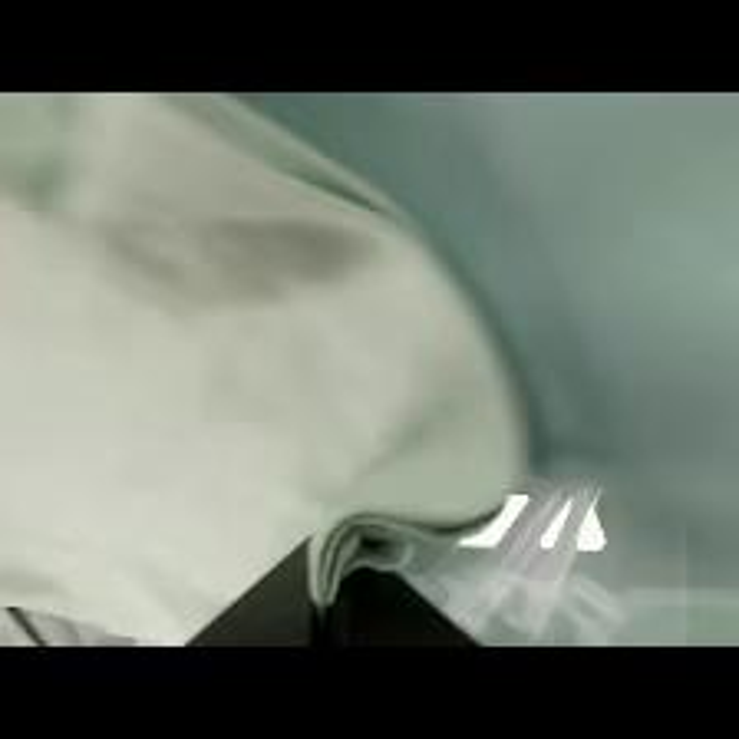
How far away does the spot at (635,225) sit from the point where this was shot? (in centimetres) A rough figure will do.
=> Approx. 12 cm
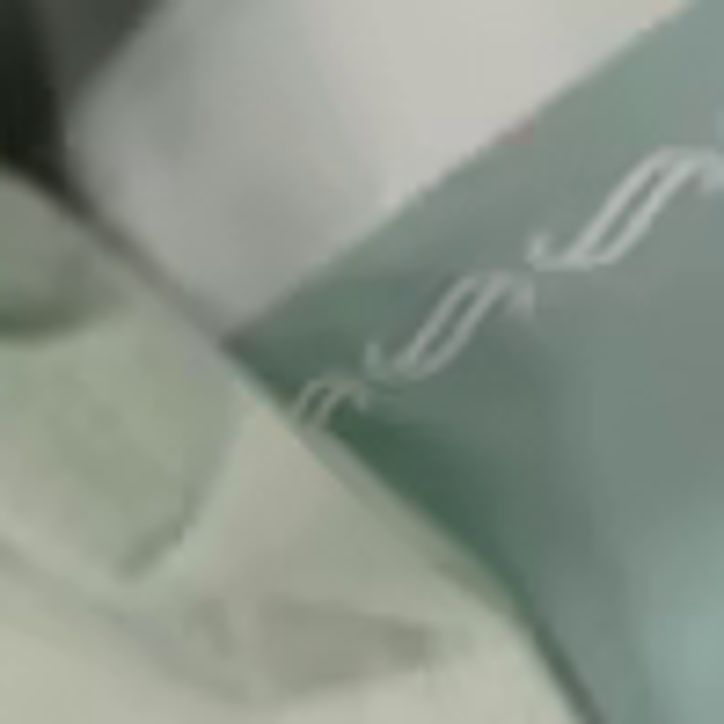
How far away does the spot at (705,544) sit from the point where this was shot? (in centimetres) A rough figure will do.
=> Approx. 25 cm
